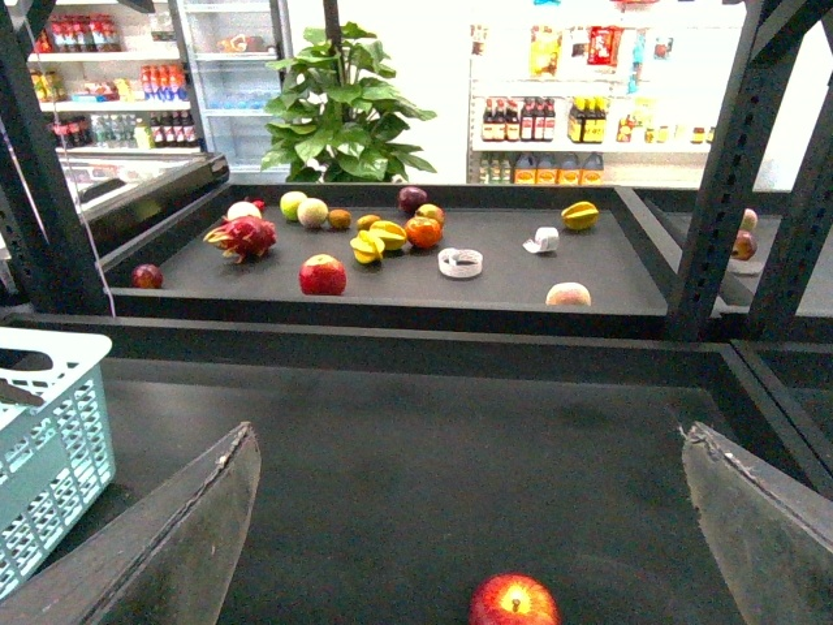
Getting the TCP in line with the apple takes 76 millimeters to the right and 364 millimeters down.
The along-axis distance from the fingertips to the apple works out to 186 millimeters.
